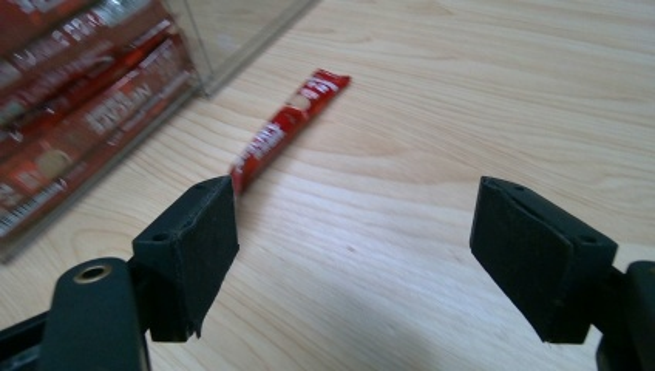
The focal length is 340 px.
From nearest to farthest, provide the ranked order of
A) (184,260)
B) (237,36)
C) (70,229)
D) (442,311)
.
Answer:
(184,260), (442,311), (70,229), (237,36)

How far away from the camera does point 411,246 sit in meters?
0.15

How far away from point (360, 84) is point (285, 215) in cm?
11.2

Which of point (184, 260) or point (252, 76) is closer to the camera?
point (184, 260)

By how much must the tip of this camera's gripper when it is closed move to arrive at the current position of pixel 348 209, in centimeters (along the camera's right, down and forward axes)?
(0.2, 0.6, 5.7)

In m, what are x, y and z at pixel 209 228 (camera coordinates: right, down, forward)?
(-0.028, 0.010, 0.081)

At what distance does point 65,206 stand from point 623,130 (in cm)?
31.1

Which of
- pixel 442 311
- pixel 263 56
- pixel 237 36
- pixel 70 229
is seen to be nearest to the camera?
pixel 442 311

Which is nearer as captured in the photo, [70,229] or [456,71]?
[70,229]

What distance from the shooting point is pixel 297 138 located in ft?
0.66

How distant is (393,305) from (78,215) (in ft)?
0.55

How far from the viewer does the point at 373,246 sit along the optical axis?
15.6cm

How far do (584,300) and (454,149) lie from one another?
0.13m

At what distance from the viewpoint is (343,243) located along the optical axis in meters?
0.16

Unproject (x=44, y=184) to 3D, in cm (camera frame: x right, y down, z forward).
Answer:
(-13.9, 0.0, 16.4)

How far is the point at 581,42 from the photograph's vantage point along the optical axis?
24.2 cm

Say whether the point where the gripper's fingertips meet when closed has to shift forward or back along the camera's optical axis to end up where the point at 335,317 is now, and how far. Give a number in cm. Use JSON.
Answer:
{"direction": "forward", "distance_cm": 2.6}

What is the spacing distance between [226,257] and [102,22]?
14.4 centimetres

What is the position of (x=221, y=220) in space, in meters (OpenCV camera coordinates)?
(-0.028, 0.009, 0.089)

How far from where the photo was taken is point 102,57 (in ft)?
0.55

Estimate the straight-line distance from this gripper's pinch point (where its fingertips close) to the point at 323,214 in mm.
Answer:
58

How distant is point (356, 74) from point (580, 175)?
14.6 centimetres

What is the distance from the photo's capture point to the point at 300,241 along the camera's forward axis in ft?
0.52

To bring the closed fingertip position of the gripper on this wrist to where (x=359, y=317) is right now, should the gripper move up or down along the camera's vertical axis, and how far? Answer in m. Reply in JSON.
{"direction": "down", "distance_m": 0.048}

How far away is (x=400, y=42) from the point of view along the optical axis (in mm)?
257

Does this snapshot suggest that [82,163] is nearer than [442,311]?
No

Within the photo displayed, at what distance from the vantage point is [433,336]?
0.431 feet
